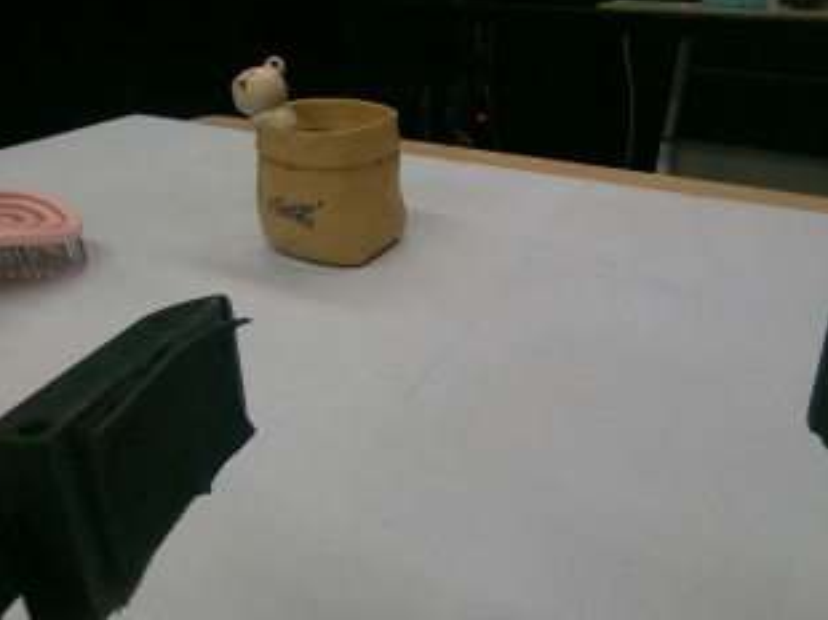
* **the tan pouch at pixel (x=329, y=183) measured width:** 0.08 m.
